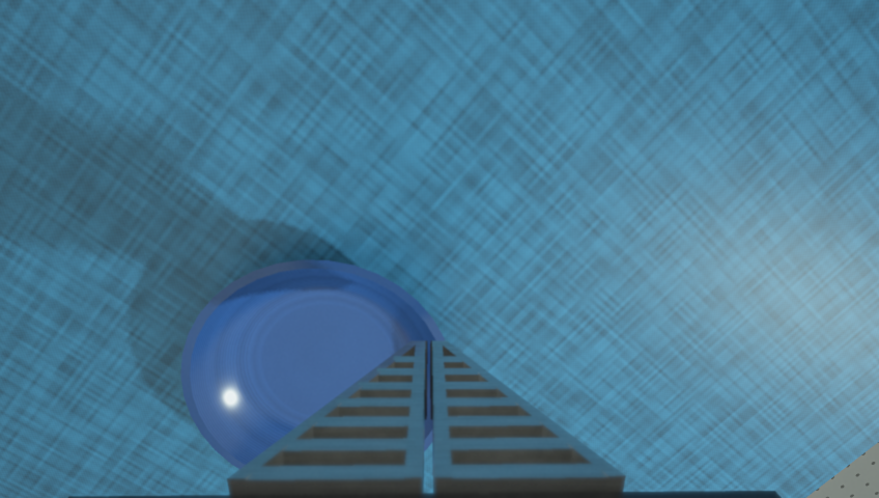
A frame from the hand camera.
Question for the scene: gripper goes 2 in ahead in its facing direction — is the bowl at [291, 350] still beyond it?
no

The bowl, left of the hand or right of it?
left

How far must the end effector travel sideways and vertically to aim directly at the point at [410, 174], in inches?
0.2 in to the left, 2.0 in up

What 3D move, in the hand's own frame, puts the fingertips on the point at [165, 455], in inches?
4.4 in to the left, 2.6 in down, 1.2 in forward

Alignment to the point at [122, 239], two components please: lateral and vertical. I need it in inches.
4.3 in to the left, 1.1 in up

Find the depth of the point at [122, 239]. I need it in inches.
6.3 in

